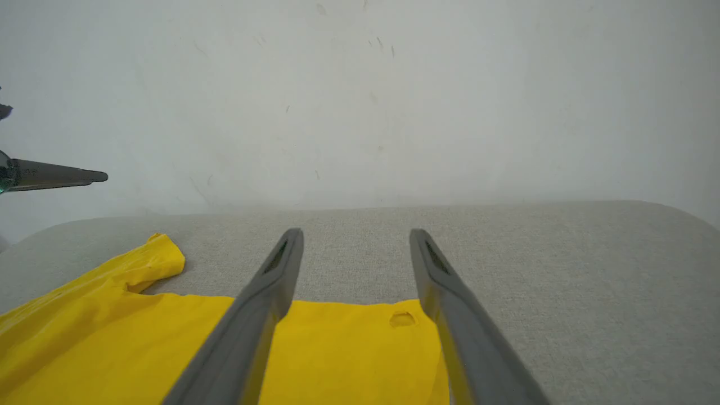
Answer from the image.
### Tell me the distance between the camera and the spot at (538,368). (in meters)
0.196 m.

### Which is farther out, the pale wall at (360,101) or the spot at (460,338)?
The pale wall at (360,101).

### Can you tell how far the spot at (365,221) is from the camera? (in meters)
0.379 m.

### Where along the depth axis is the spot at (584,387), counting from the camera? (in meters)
0.183 m.

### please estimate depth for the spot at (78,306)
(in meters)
0.247 m.

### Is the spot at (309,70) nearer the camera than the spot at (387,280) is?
No.

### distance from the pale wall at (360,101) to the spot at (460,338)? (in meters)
0.437 m.

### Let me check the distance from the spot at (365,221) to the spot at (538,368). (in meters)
0.238 m.

